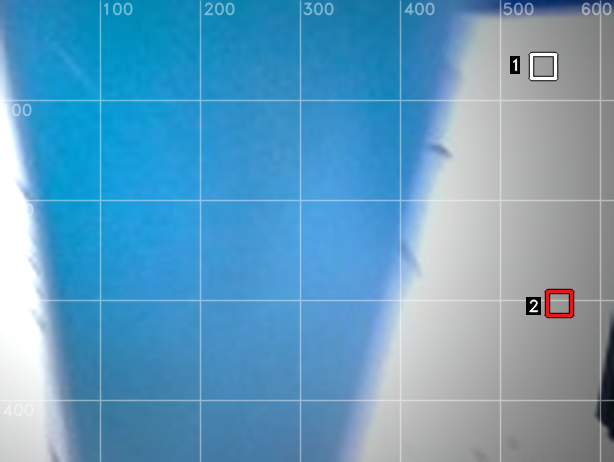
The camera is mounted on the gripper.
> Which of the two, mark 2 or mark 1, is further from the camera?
mark 1
